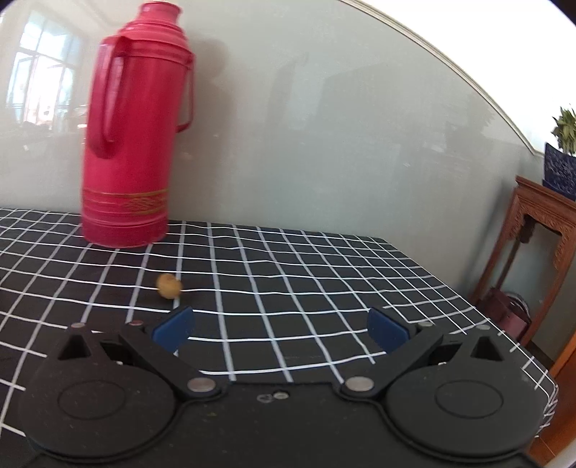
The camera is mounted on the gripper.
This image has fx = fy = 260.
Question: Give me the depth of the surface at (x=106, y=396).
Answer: 0.044m.

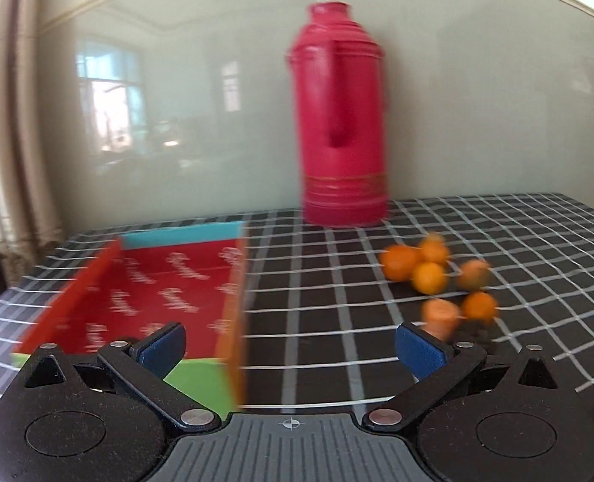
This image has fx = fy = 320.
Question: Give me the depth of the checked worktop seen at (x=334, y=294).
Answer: 0.321m.

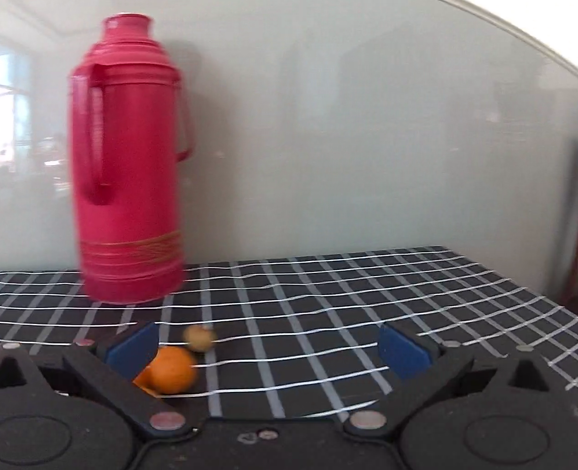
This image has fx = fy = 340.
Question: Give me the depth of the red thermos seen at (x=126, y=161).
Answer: 0.342m.

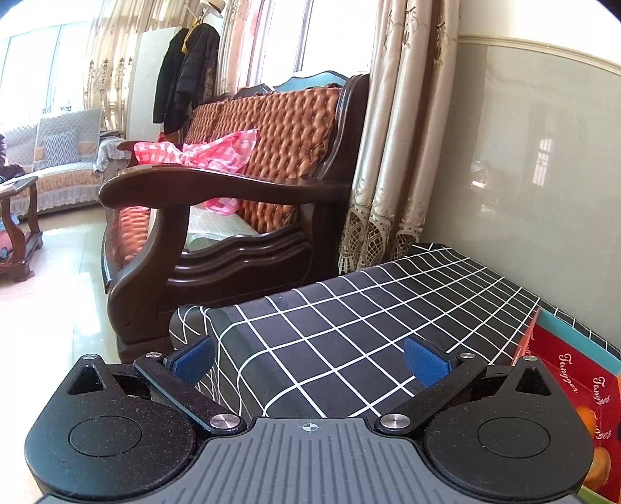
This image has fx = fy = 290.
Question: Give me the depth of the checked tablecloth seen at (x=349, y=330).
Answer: 0.298m.

